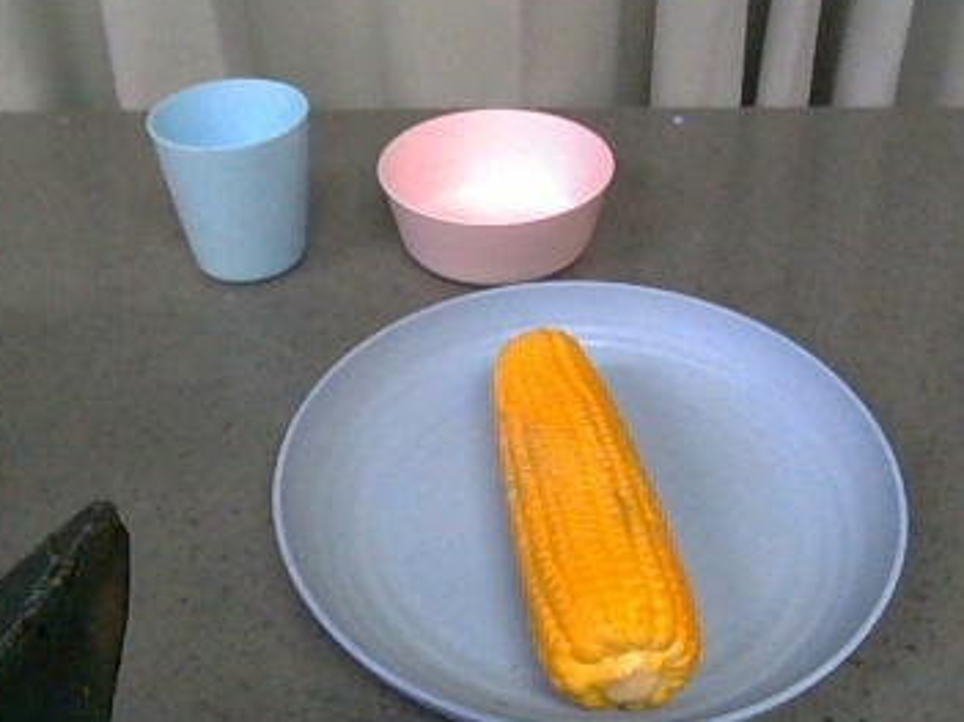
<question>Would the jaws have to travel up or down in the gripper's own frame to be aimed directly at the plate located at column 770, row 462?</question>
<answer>Shift down.</answer>
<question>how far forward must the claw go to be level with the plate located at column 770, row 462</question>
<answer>0.253m from the fingertips.</answer>
